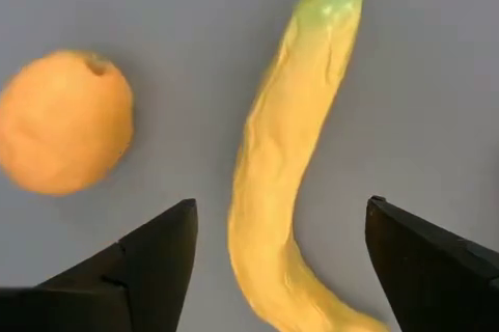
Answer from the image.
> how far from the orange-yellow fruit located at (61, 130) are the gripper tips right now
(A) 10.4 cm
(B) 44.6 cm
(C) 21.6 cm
A
